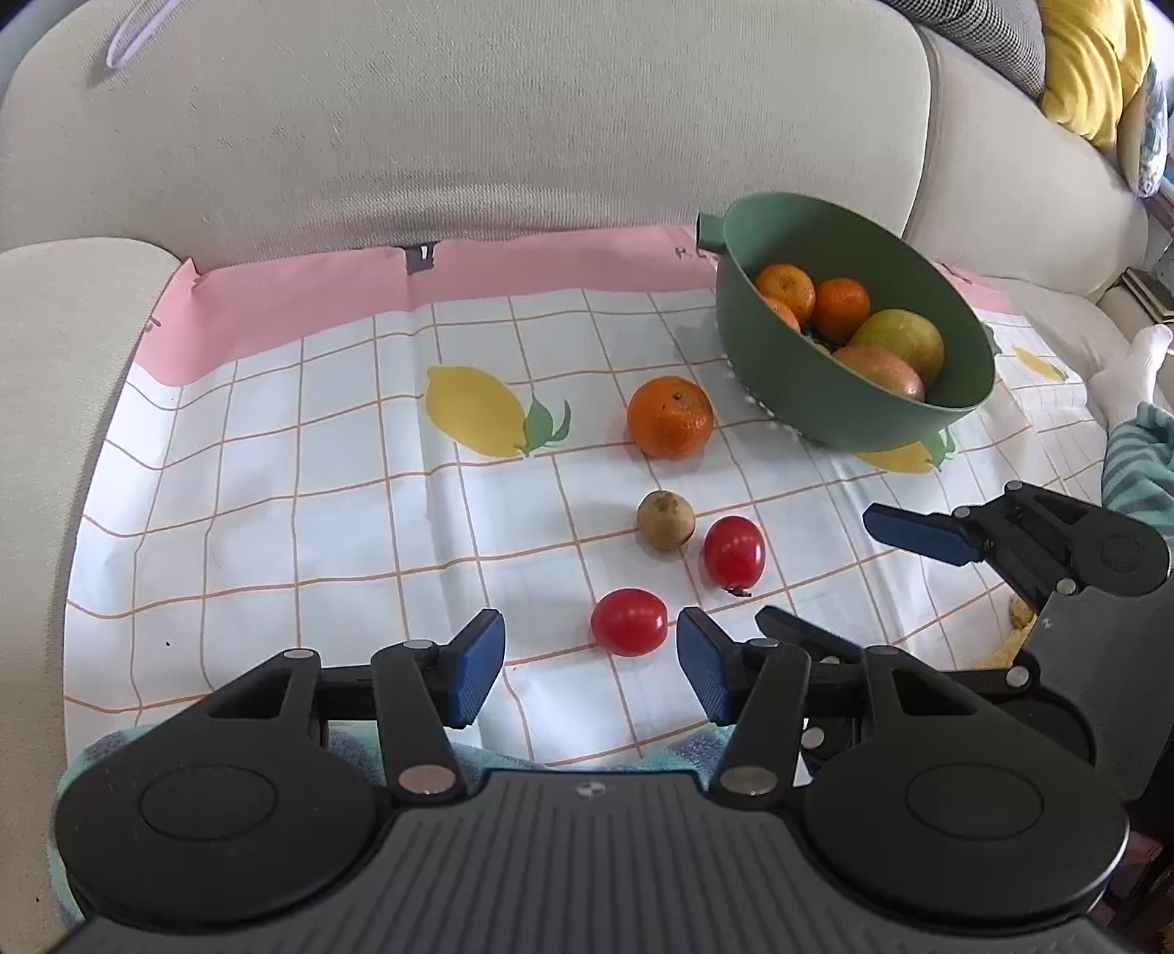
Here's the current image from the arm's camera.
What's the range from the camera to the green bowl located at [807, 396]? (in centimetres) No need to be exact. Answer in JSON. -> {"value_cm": 27}
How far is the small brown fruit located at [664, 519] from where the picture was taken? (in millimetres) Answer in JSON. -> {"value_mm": 250}
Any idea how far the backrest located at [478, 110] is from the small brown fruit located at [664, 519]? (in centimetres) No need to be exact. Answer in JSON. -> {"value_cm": 33}
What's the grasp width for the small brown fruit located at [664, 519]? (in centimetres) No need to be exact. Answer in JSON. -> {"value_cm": 3}
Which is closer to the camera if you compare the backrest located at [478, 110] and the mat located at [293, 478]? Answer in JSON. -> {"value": "mat"}
